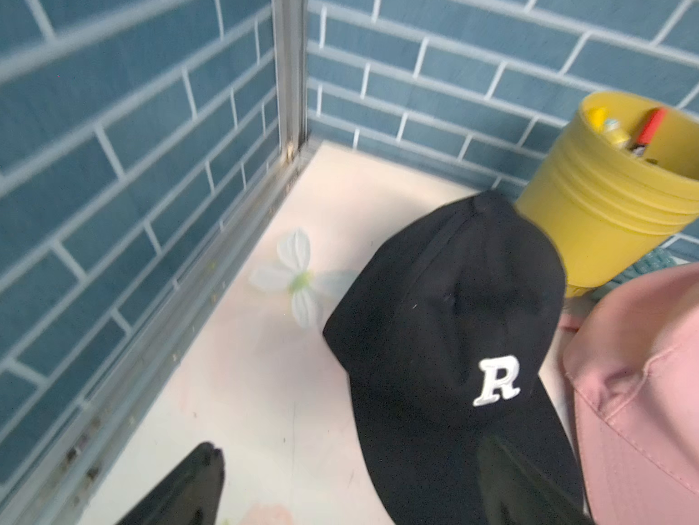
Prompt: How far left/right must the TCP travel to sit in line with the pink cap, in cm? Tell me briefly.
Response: Just about 23.3 cm right.

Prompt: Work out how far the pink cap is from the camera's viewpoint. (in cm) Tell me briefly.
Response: Close to 21.5 cm.

